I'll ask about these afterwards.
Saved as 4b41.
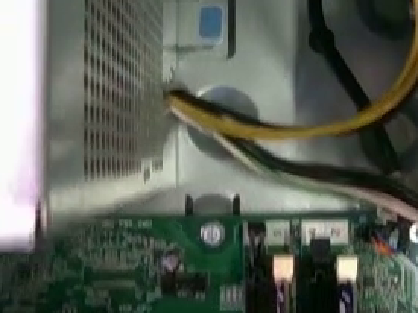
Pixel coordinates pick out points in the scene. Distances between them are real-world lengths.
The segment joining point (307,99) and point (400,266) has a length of 6.9 centimeters.
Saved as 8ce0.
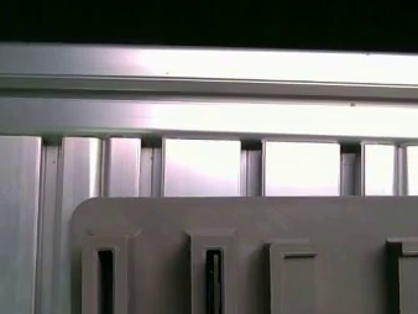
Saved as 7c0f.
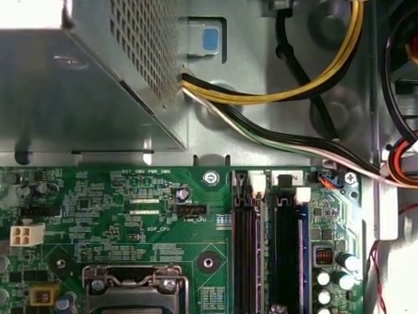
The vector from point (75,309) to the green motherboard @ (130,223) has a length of 5.0 centimeters.
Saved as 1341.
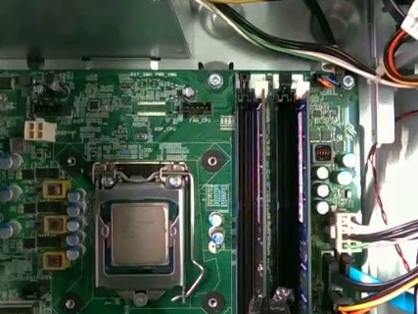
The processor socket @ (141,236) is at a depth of 20.4 centimeters.
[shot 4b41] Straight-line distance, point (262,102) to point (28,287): 10.6 centimeters.
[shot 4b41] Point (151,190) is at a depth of 16.0 centimeters.
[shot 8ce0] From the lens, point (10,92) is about 19.1 centimeters away.
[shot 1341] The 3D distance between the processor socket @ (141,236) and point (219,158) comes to 5.8 centimeters.
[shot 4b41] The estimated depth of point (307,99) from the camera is 22.3 centimeters.
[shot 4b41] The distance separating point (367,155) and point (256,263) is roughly 5.7 centimeters.
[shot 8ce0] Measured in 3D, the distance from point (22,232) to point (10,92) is 5.5 centimeters.
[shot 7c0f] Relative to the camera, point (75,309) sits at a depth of 18.8 centimeters.
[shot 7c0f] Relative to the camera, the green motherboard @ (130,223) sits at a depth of 19.4 centimeters.
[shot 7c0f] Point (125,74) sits 8.6 centimeters from the camera.
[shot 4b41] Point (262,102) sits 22.4 centimeters from the camera.
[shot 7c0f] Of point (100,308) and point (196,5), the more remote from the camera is point (196,5).
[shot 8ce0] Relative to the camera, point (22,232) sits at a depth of 18.3 centimeters.
